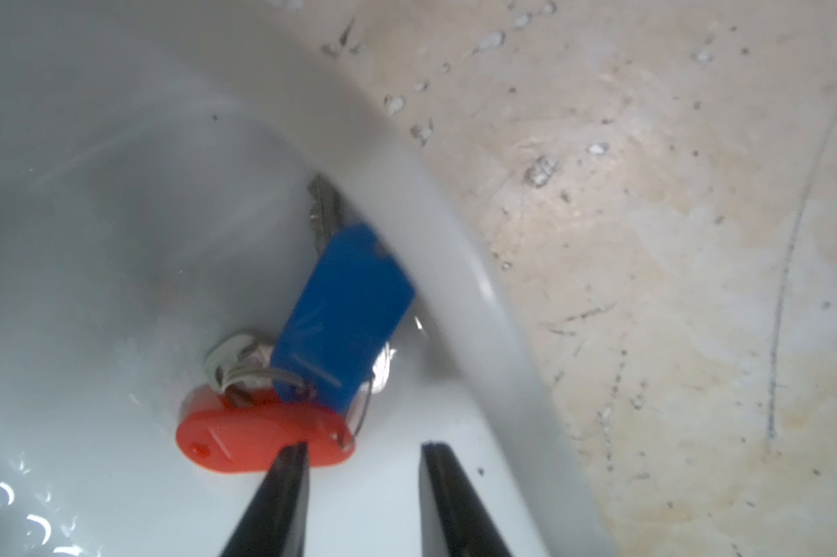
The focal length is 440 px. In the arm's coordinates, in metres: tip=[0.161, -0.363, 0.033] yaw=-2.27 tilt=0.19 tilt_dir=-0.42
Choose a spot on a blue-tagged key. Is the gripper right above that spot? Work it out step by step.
Blue-tagged key: at (358, 291)
Going straight down, the gripper lands at: (381, 401)
Offset right in the image ≈ -0.004 m
Offset up in the image ≈ 0.030 m
Image right, in the arm's axes = (cos(yaw), sin(yaw)) = (cos(-2.27), sin(-2.27)) = (-0.644, -0.765)
Image up, in the arm's axes = (-sin(yaw), cos(yaw)) = (0.765, -0.644)
Move = offset right × image right + offset up × image up = -0.004 × (-0.644, -0.765) + 0.030 × (0.765, -0.644) = (0.026, -0.016) m
New position = tip + move = (0.161, -0.363) + (0.026, -0.016) = (0.187, -0.379) m
Length of the move = √(0.026² + (-0.016)²) = 0.031 m
Lined up (within 0.02 m)? 0.031 ≥ 0.02, so no
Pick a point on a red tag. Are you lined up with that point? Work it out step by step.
Red tag: at (230, 440)
Going straight down, the gripper lands at: (381, 401)
Offset right in the image ≈ -0.039 m
Offset up in the image ≈ -0.011 m
Image right, in the arm's axes = (cos(yaw), sin(yaw)) = (cos(-2.27), sin(-2.27)) = (-0.644, -0.765)
Image up, in the arm's axes = (-sin(yaw), cos(yaw)) = (0.765, -0.644)
Move = offset right × image right + offset up × image up = -0.039 × (-0.644, -0.765) + (-0.011) × (0.765, -0.644) = (0.017, 0.037) m
New position = tip + move = (0.161, -0.363) + (0.017, 0.037) = (0.178, -0.326) m
Length of the move = √(0.017² + 0.037²) = 0.041 m
Lined up (within 0.02 m)? 0.041 ≥ 0.02, so no
